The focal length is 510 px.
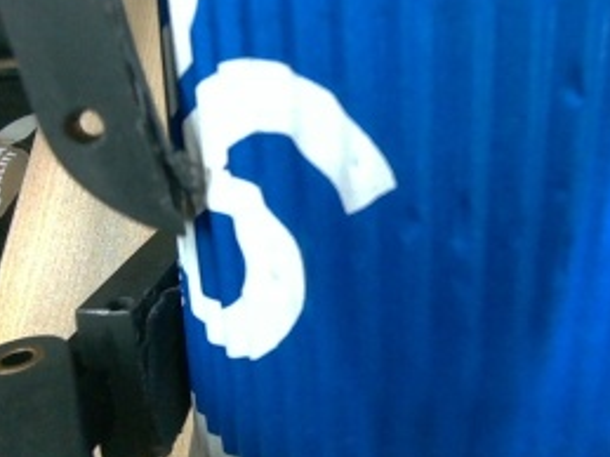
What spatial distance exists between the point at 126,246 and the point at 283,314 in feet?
0.37

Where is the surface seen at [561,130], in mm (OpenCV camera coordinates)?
(23, -9, 43)

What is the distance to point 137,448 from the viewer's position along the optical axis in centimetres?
7.3

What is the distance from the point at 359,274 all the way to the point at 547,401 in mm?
25

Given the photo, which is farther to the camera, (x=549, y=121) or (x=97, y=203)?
(x=97, y=203)

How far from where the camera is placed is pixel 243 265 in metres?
0.06

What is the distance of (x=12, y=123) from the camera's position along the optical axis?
10.52 inches

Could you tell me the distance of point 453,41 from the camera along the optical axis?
4.2 centimetres

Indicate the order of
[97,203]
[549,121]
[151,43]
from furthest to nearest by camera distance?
[151,43]
[97,203]
[549,121]

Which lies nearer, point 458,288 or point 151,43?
point 458,288

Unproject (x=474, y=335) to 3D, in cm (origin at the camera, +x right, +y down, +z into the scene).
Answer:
(1.8, 1.1, 5.2)

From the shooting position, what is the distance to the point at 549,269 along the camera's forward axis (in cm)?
4.8

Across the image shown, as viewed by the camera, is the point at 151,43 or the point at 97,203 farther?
the point at 151,43

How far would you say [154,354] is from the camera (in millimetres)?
72

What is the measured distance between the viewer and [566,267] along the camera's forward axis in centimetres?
4.8

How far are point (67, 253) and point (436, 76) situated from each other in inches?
5.54

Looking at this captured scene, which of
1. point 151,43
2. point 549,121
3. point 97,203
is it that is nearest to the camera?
point 549,121

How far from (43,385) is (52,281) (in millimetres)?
102

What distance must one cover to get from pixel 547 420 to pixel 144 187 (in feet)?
0.17

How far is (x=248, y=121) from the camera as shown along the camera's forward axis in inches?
1.99

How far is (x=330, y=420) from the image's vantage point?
0.06m

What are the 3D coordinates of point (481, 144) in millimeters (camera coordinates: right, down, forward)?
(16, -8, 45)

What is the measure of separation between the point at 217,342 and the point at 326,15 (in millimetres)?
39
